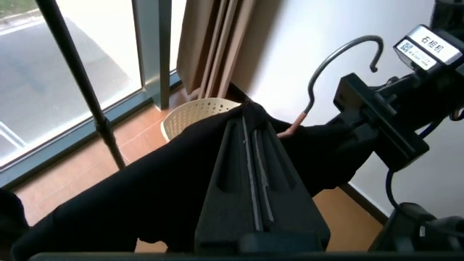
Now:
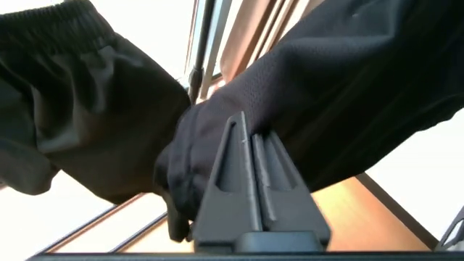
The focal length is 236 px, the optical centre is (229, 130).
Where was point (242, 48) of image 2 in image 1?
[194, 57]
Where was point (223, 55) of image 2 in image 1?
[178, 64]
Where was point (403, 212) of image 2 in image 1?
[368, 205]
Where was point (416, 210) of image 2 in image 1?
[380, 203]
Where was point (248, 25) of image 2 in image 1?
[195, 34]
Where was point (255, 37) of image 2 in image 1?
[205, 45]
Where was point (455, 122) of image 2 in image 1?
hidden
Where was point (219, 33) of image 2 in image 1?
[165, 47]
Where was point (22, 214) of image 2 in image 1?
out of view
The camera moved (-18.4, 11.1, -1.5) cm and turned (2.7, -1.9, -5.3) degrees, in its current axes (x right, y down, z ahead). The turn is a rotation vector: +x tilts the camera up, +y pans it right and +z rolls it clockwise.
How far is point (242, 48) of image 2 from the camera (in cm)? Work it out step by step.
In image 1: (194, 57)
Lens distortion: small
With the camera's turn undone = (194, 57) rotated by (-2.7, 1.9, 5.3) degrees = (209, 67)
Parallax in x = 209 - 242 = -33 px
Pixels from centre = 209 - 229 = -20 px
Depth = (focal length × move right - pixels from centre × move ahead) / parallax = (236 × (-18.4) - (-20) × (-1.5)) / (-33) = (-4342.4 - 30) / (-33) = -4372.4 / (-33) = 132.5 cm
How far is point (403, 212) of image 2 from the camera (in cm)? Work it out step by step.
In image 1: (368, 205)
Lens distortion: small
With the camera's turn undone = (368, 205) rotated by (-2.7, 1.9, 5.3) degrees = (373, 233)
Parallax in x = 373 - 403 = -30 px
Pixels from centre = 373 - 229 = 144 px
Depth = (focal length × move right - pixels from centre × move ahead) / parallax = (236 × (-18.4) - 144 × (-1.5)) / (-30) = (-4342.4 - (-216)) / (-30) = -4126.4 / (-30) = 137.5 cm
